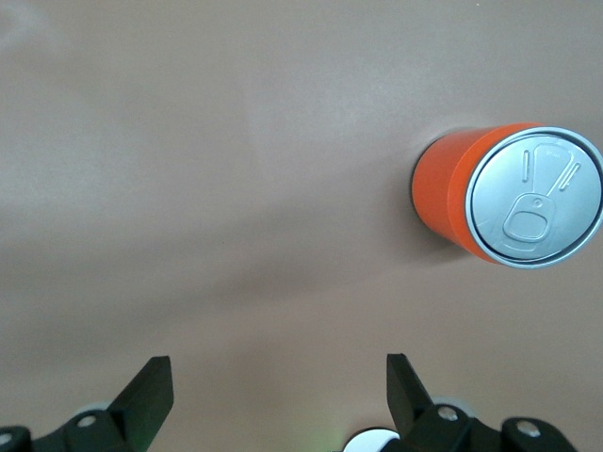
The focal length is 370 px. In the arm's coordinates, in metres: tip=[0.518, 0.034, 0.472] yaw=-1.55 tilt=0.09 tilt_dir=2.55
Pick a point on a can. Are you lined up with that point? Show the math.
Can: at (510, 192)
Spot straight below the gripper: (308, 210)
Error right in the image ≈ 0.236 m
Error up in the image ≈ 0.049 m
Image right, in the arm's axes = (cos(yaw), sin(yaw)) = (cos(-1.55), sin(-1.55)) = (0.021, -1.000)
Image up, in the arm's axes = (-sin(yaw), cos(yaw)) = (1.000, 0.021)
Move = error right · image right + error up · image up = 0.236 · (0.021, -1.000) + 0.049 · (1.000, 0.021) = (0.054, -0.235) m
Target = tip + move = (0.518, 0.034) + (0.054, -0.235) = (0.572, -0.201) m
Length of the move = √(0.054² + (-0.235)²) = 0.241 m
Lined up (within 0.02 m)? 0.241 ≥ 0.02, so no
